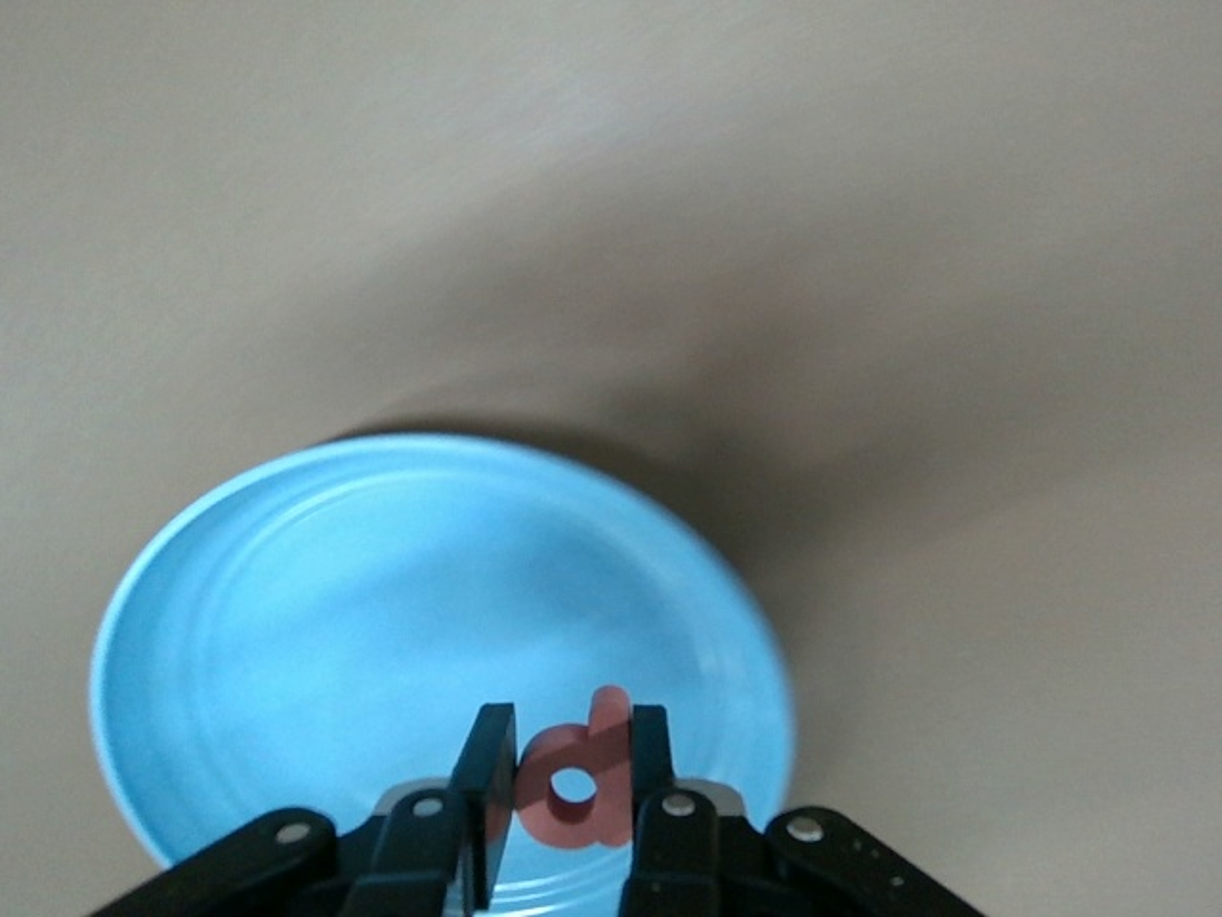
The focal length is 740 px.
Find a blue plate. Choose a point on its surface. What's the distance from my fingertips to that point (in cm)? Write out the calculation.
Where the fingertips would meet: at (570, 746), depth ≈ 16.4 cm
Blue plate: at (308, 640), depth ≈ 21.5 cm
Ahead = object depth − fingertip depth = 21.5 − 16.4 = 5.1 cm
Right of the fingertips ≈ -8.0 cm
Down from the fingertips ≈ -1.2 cm
Straight-line distance = √(ahead² + right² + down²) = √(5.1² + (-8.0)² + (-1.2)²) = 9.6 cm
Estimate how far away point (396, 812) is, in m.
0.116
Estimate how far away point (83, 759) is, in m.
0.238
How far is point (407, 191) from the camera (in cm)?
17.9
